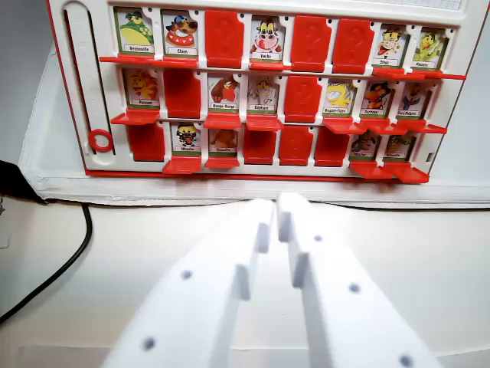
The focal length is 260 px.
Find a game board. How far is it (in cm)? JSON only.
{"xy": [264, 88], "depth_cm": 21.7}
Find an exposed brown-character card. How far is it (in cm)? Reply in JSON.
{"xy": [223, 92], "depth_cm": 21.3}
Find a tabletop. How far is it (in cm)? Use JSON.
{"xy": [138, 253], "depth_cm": 23.4}
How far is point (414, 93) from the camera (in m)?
0.223
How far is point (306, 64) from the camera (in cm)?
20.2
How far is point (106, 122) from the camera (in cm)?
21.7
